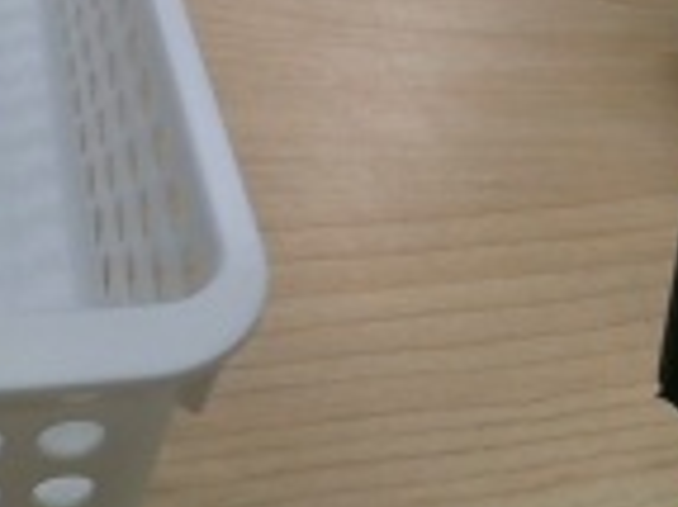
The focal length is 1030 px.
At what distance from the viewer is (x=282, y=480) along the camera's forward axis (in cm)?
20.0

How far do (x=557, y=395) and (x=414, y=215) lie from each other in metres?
0.06

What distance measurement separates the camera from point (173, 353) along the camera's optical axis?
120 millimetres

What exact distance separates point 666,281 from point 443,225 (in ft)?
0.18

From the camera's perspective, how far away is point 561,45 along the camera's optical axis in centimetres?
34.5

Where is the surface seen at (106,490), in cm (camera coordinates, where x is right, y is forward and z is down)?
(-3.5, 15.5, 3.6)

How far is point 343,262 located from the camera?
246mm

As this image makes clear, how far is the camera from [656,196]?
0.30 m

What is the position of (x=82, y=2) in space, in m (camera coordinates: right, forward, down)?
(-0.060, 0.231, -0.059)

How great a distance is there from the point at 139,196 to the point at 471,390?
0.09 meters

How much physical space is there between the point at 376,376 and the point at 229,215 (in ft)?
0.31

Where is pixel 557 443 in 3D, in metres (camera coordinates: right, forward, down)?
(0.043, 0.225, 0.038)

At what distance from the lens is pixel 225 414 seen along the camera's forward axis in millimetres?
206

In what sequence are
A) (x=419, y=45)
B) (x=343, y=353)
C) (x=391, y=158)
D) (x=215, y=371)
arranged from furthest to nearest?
(x=419, y=45) → (x=391, y=158) → (x=343, y=353) → (x=215, y=371)

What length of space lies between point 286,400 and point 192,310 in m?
0.09

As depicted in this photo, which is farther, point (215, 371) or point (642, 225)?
point (642, 225)

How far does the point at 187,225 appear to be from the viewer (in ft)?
0.48

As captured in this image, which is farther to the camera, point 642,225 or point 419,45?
point 419,45

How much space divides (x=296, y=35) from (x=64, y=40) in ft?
0.27

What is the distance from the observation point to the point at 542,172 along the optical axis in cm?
29.2

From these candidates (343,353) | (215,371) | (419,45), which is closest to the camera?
(215,371)

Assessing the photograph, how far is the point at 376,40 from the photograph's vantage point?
32.1 centimetres
